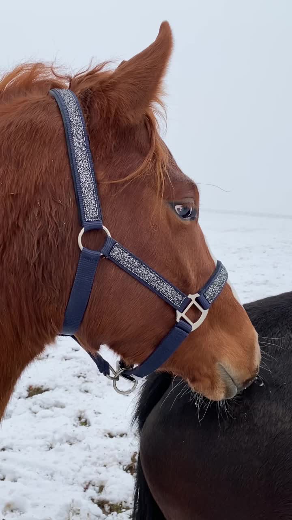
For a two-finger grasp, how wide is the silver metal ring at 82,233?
0.05 meters

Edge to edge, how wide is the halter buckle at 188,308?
0.05 meters

